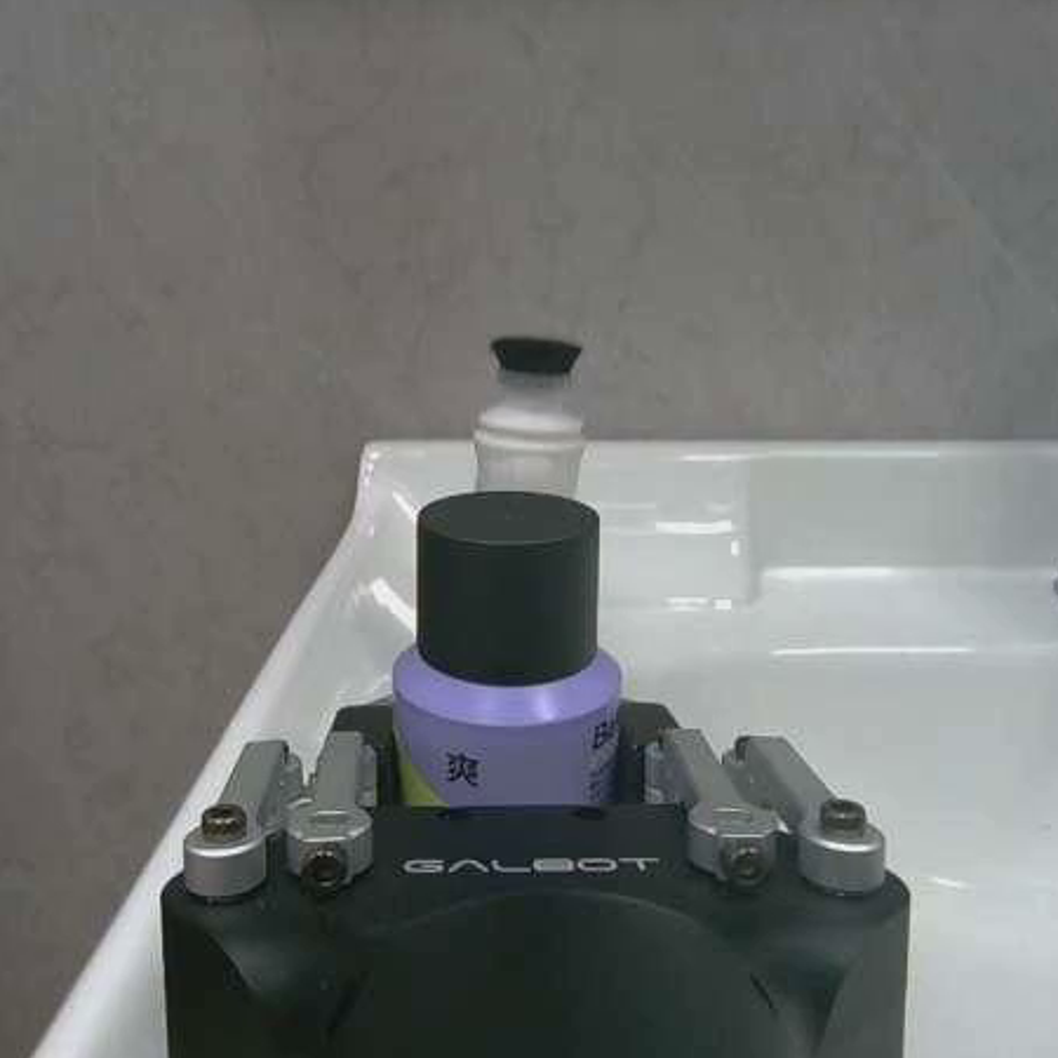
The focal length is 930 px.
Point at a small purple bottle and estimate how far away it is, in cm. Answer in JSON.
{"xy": [509, 694], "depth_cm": 18.3}
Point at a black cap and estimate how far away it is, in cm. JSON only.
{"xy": [509, 560], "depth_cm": 17.9}
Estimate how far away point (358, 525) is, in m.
0.473
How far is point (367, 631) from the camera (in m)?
0.384
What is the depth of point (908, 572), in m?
0.507
